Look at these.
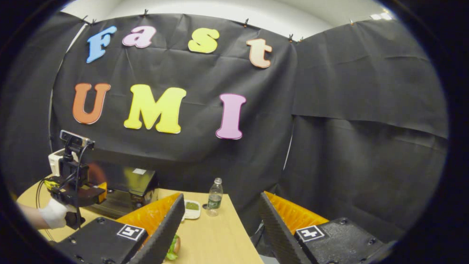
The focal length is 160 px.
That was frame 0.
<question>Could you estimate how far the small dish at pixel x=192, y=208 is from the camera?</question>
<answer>Around 628 mm.</answer>
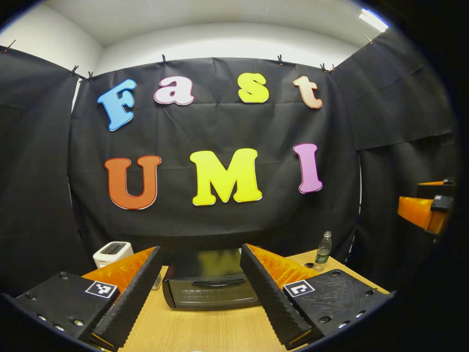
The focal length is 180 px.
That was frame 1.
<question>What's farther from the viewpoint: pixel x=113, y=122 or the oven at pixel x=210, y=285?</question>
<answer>Pixel x=113, y=122.</answer>
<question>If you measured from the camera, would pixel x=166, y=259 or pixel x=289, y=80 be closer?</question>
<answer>Pixel x=166, y=259.</answer>
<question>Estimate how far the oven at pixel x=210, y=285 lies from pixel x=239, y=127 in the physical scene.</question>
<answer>Around 813 mm.</answer>
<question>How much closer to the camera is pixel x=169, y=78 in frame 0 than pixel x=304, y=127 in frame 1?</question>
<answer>154 mm.</answer>
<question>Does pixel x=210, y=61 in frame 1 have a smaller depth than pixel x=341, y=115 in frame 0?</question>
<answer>No.</answer>
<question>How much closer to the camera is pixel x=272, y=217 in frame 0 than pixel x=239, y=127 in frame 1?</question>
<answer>797 mm.</answer>
